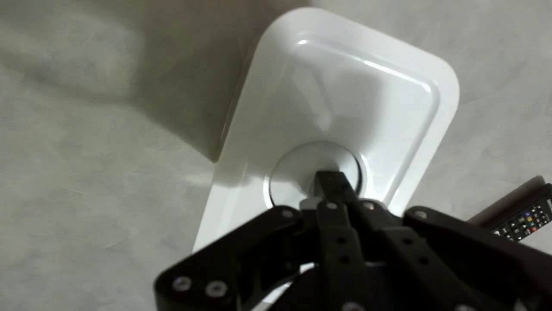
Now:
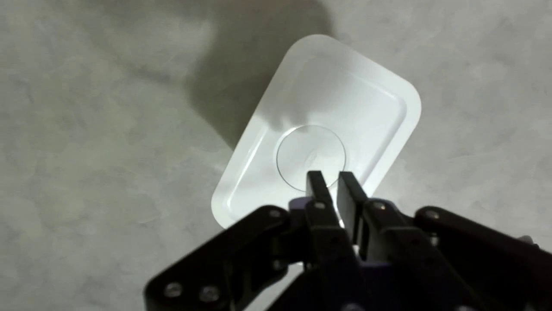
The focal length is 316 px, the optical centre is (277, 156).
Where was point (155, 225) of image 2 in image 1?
[125, 246]
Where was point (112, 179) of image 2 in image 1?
[55, 205]
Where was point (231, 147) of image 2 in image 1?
[199, 144]
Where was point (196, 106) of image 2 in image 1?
[141, 96]
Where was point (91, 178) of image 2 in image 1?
[27, 208]
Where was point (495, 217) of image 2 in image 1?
[506, 164]
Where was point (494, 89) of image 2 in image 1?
[503, 17]
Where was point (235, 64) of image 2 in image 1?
[179, 32]
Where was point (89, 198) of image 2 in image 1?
[32, 232]
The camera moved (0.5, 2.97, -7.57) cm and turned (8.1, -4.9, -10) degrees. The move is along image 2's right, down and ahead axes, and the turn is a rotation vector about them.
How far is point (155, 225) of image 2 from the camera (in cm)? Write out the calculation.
In image 1: (125, 246)
Lens distortion: small
With the camera's turn undone = (125, 246) rotated by (-8.1, 4.9, 10) degrees = (134, 265)
Disparity in y = 265 − 225 = 40 px
Pixels from centre = 265 − 156 = 109 px
Depth = (focal length × move down − pixels from centre × move ahead) ÷ disparity = (316 × 2.97 − 109 × (-7.57)) ÷ 40 = (938.52 − (-825.13)) ÷ 40 = 1763.65 ÷ 40 = 44.1 cm
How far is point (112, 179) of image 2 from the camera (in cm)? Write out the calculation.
In image 1: (55, 205)
Lens distortion: small
With the camera's turn undone = (55, 205) rotated by (-8.1, 4.9, 10) degrees = (80, 211)
Disparity in x = 80 − 112 = -32 px
Pixels from centre = 80 − 277 = -197 px
Depth = (focal length × move right − pixels from centre × move ahead) ÷ disparity = (316 × 0.5 − (-197) × (-7.57)) ÷ (-32) = (158 − 1491.29) ÷ (-32) = -1333.29 ÷ (-32) = 41.7 cm
